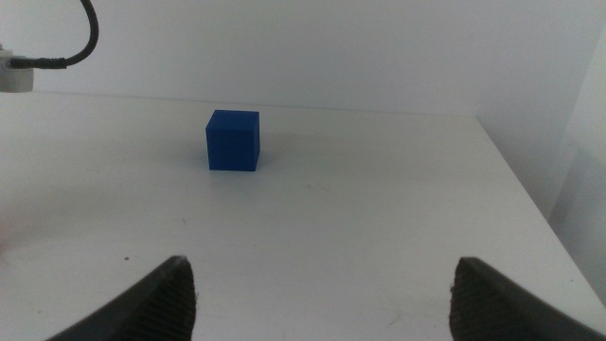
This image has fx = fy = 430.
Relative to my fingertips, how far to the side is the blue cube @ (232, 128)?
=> My estimate is 8.0 centimetres to the left.
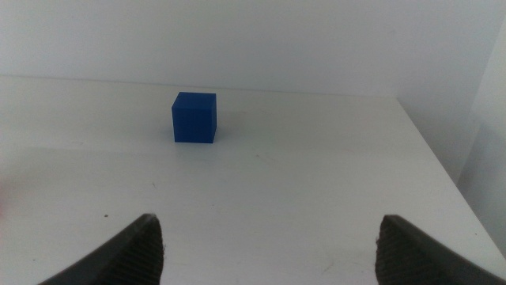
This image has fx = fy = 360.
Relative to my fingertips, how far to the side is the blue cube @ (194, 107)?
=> My estimate is 8.0 centimetres to the left.
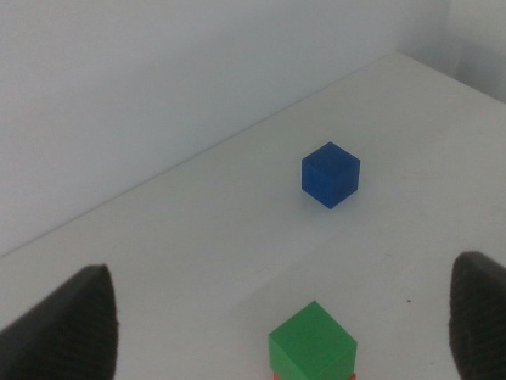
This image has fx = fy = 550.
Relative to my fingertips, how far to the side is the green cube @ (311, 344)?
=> My estimate is 2.9 centimetres to the right.
